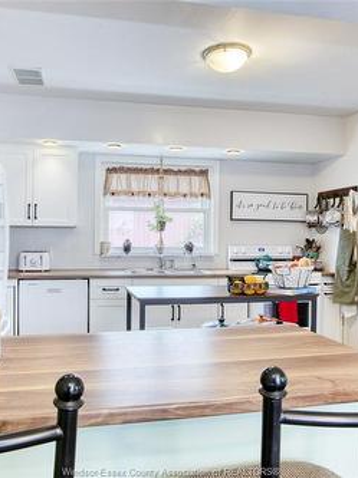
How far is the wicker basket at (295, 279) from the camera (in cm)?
331.4
